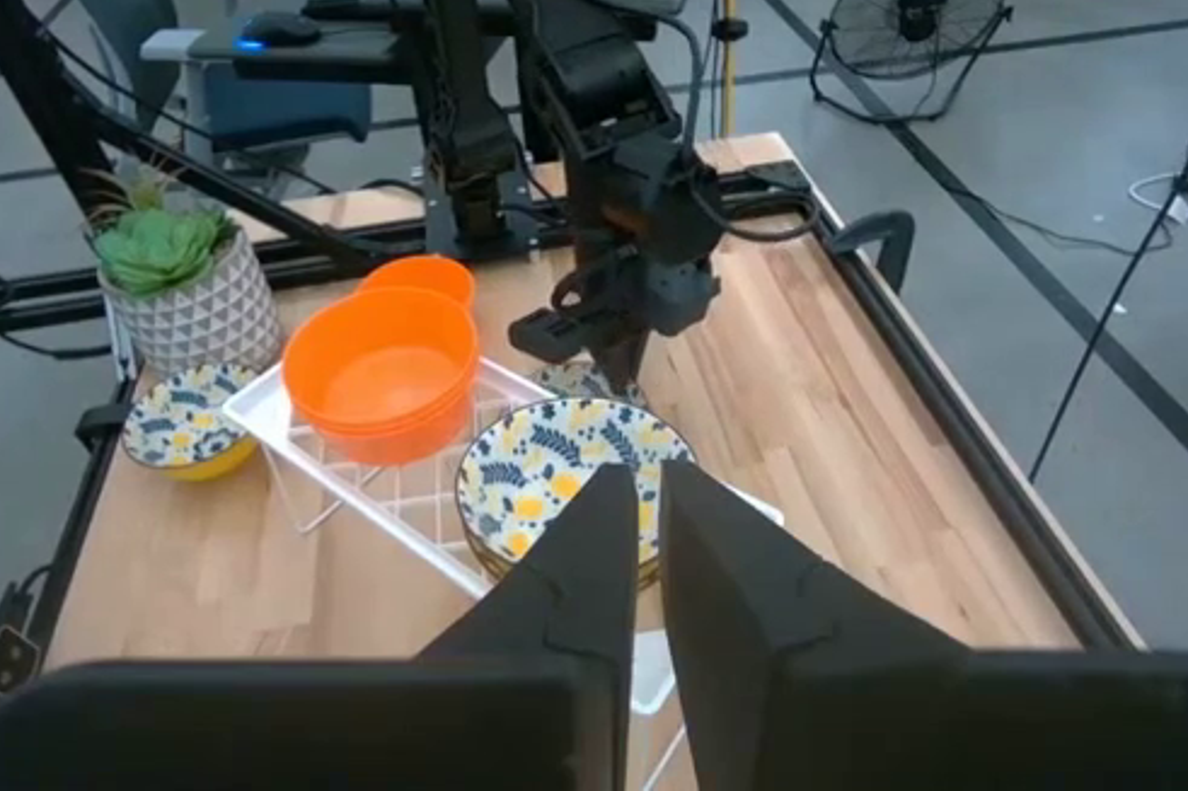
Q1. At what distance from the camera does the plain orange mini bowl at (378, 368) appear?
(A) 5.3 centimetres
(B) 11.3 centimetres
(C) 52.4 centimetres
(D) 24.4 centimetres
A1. C

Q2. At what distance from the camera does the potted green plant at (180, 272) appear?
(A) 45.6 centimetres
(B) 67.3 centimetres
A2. B

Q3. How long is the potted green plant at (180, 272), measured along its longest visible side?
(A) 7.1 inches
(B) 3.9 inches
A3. A

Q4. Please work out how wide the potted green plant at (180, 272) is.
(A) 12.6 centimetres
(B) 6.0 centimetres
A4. A

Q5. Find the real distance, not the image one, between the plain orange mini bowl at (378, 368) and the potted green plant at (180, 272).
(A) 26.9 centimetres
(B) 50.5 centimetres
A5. A

